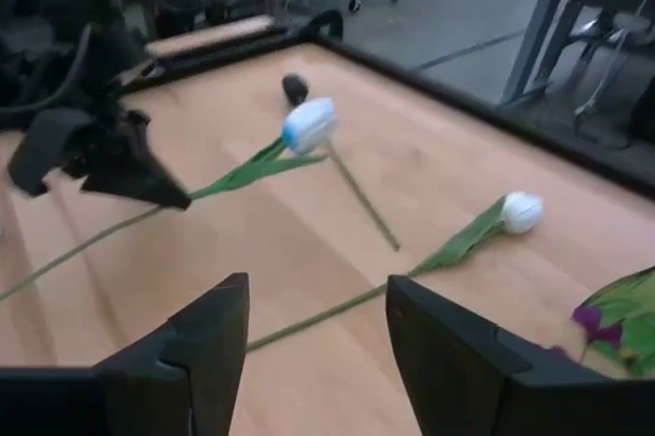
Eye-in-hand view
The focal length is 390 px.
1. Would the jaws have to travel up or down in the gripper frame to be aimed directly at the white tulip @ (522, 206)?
Down.
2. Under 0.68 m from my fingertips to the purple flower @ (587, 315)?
Yes.
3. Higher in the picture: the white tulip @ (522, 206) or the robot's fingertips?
The white tulip @ (522, 206).
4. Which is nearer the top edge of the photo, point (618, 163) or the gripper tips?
Point (618, 163).
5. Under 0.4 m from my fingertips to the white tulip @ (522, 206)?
Yes.
